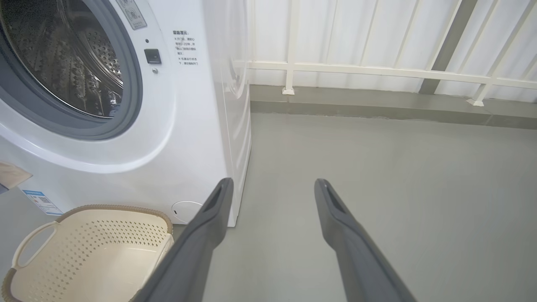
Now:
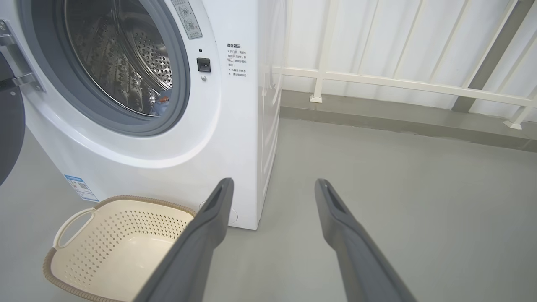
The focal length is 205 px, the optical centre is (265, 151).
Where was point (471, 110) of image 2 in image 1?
[437, 92]
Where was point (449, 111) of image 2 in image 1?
[417, 94]
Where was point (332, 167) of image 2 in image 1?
[308, 157]
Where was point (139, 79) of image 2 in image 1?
[97, 82]
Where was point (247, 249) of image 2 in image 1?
[226, 247]
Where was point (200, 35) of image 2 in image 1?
[145, 24]
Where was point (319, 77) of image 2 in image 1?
[288, 69]
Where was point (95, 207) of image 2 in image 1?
[57, 220]
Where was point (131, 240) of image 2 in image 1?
[102, 251]
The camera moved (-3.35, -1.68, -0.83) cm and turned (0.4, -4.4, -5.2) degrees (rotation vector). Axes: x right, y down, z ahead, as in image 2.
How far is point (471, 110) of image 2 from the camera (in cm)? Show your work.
Same point in image 1: (437, 92)
Lens distortion: too large to triangulate
Depth ≈ 106.9 cm
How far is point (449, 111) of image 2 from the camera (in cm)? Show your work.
Same point in image 1: (417, 94)
Lens distortion: too large to triangulate
Depth ≈ 106.8 cm
